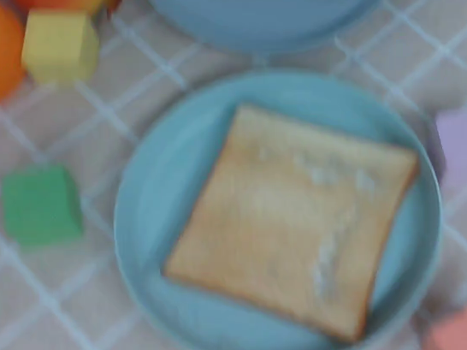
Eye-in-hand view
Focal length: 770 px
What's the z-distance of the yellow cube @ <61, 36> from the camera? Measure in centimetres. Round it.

47 cm, roughly.

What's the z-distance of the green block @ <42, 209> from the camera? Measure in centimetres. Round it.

42 cm, roughly.

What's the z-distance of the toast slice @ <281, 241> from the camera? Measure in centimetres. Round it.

43 cm, roughly.

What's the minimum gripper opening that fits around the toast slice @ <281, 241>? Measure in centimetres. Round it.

That'd be about 11 cm.

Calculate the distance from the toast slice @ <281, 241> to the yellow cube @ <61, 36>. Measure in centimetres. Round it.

19 cm

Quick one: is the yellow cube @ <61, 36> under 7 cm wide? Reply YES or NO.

YES

